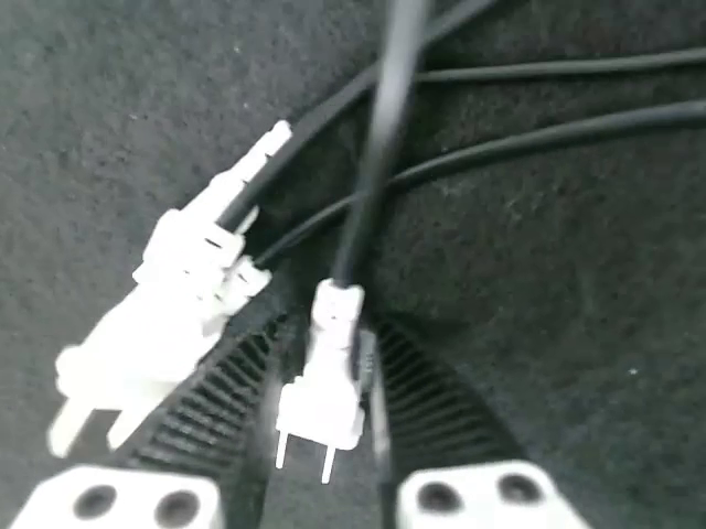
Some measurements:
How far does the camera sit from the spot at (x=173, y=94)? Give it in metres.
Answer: About 0.109 m.
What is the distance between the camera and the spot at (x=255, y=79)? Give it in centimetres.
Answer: Roughly 10.3 cm from the viewpoint.
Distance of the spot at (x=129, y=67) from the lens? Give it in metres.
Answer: Around 0.110 m.
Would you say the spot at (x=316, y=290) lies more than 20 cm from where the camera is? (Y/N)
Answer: N
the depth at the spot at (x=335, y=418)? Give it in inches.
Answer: Roughly 4.6 in.
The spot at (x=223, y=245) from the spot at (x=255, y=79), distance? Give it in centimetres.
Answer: The distance is about 3.5 cm.
